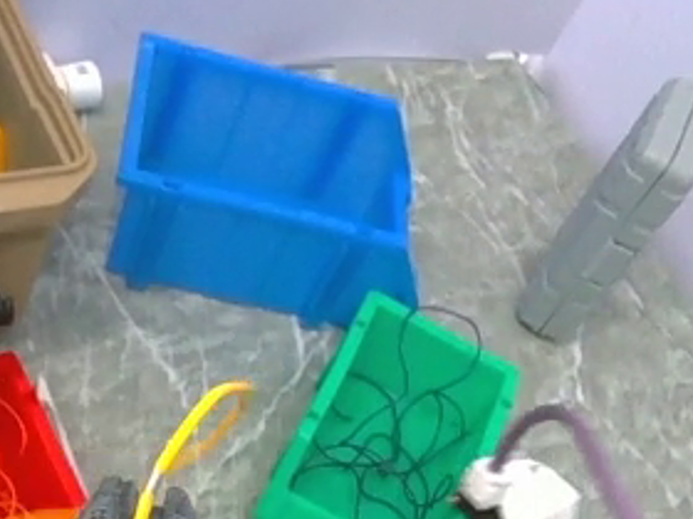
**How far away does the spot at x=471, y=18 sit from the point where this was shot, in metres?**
It's about 1.092 m away.

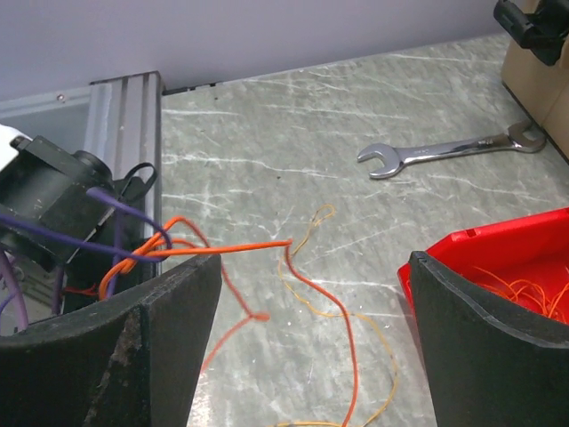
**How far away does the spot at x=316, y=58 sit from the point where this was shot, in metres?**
It's about 0.583 m away.

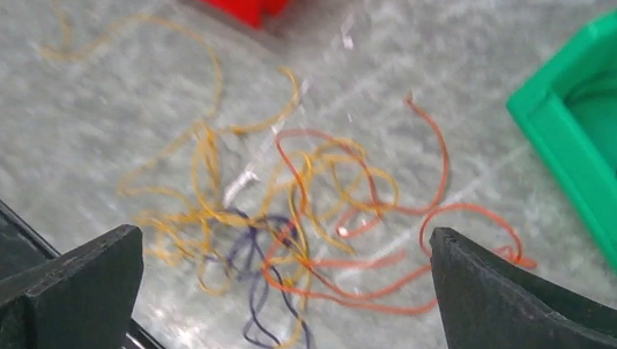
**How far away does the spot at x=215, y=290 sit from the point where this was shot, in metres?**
It's about 0.347 m away.

